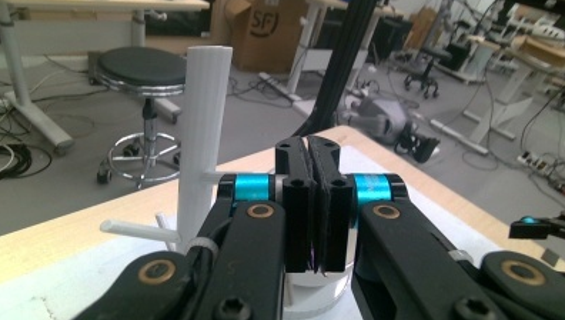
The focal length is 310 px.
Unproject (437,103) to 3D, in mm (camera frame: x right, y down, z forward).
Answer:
(1559, -568, 3137)

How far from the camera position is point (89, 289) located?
0.286 meters

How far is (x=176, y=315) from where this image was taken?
0.051 meters

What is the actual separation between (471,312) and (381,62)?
4.063 metres

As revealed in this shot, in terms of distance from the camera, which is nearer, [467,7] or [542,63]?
[542,63]

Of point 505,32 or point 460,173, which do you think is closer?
point 460,173

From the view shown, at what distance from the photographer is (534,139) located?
9.454 ft

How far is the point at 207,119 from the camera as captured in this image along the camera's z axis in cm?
15.0

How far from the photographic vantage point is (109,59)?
0.971 metres

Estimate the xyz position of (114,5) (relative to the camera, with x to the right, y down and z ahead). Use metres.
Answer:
(-0.630, -0.582, 1.147)

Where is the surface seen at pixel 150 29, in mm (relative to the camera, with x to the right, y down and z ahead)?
(-1054, -1043, 2447)

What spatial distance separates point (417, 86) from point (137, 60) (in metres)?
3.178

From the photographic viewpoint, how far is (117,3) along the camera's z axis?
3.779 ft

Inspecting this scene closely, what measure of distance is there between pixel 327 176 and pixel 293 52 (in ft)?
8.996

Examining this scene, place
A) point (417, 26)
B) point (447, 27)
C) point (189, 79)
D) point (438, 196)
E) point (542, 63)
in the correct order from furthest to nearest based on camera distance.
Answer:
1. point (417, 26)
2. point (447, 27)
3. point (542, 63)
4. point (438, 196)
5. point (189, 79)

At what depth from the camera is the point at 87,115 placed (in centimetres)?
158.3

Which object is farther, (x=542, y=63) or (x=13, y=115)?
(x=542, y=63)

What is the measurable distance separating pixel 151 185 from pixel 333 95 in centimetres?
87.9

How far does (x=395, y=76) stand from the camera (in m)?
3.581

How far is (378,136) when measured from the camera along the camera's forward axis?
2019 mm

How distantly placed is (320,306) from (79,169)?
1.296 metres

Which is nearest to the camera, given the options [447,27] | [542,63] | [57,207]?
[57,207]

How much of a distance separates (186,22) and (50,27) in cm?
139.2
